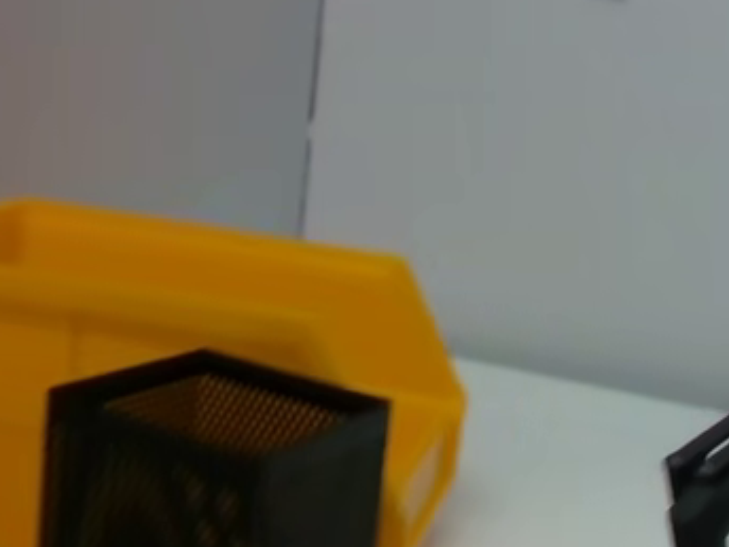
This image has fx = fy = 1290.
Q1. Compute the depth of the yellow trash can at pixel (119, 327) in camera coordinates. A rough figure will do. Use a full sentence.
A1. The yellow trash can at pixel (119, 327) is at a depth of 45 centimeters.

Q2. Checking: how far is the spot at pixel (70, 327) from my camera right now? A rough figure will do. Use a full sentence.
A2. The camera is separated from the spot at pixel (70, 327) by 45 centimeters.

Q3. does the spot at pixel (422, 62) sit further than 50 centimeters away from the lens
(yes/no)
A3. Yes.

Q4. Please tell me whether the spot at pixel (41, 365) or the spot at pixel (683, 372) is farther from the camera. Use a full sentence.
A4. In this photo, of the spot at pixel (41, 365) and the spot at pixel (683, 372), the more distant one is the spot at pixel (683, 372).

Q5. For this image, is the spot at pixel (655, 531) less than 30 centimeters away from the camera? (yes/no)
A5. No.

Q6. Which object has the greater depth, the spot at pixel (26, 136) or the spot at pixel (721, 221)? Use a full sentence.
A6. Depth comparison of the spot at pixel (26, 136) and the spot at pixel (721, 221): the farther is the spot at pixel (721, 221).

